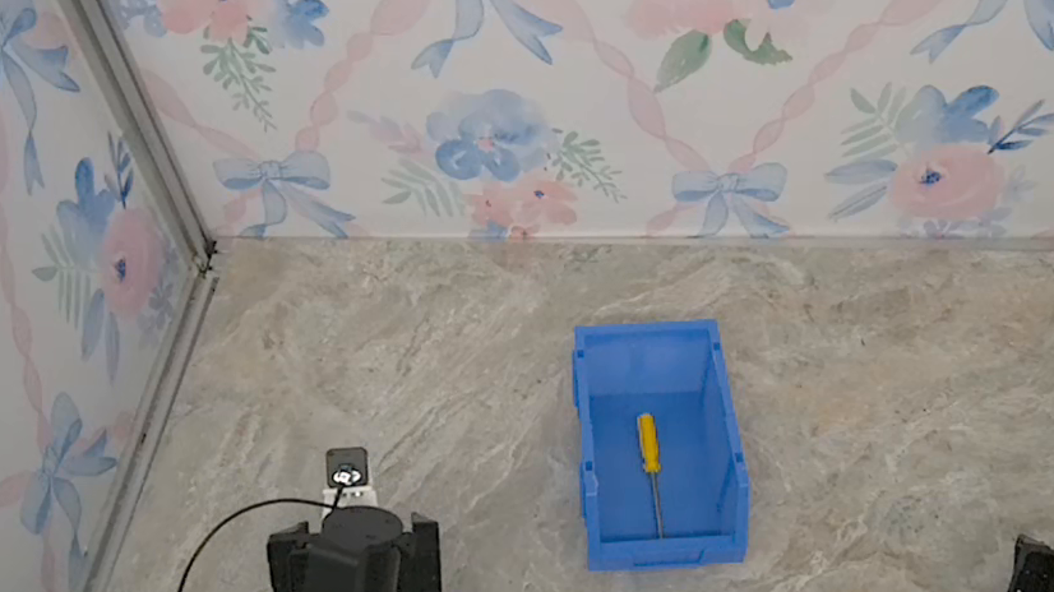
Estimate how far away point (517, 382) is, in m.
1.096
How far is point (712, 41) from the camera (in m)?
1.041
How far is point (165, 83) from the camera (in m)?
1.078
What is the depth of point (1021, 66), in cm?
105.6
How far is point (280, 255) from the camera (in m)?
1.217
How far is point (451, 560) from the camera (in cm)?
95.6
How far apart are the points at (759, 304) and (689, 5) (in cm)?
36.3
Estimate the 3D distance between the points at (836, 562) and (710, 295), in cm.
37.0
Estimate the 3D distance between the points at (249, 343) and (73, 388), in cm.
20.2
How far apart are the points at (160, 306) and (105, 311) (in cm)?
13.5
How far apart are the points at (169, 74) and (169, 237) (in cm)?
22.3
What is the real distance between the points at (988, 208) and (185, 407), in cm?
100.7
